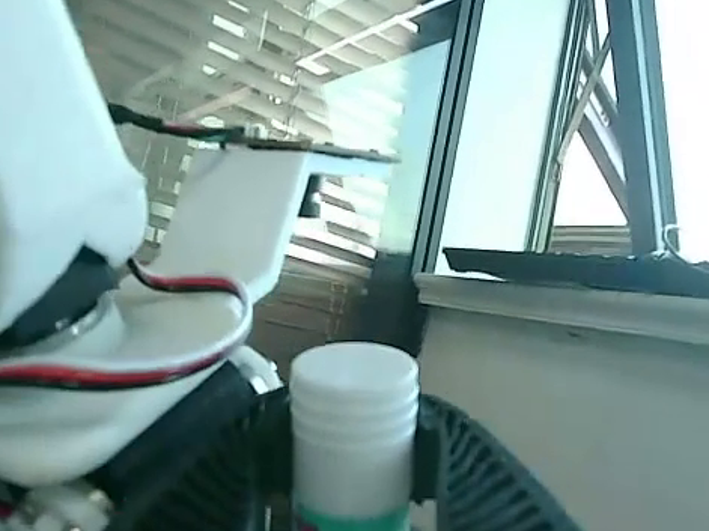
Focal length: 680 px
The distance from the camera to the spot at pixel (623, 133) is 720 mm.
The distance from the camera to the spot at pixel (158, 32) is 598 mm.
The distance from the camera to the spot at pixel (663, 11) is 714 mm.
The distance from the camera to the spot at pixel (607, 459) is 536 mm.
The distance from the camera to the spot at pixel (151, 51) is 601 mm.
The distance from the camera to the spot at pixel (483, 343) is 658 mm.
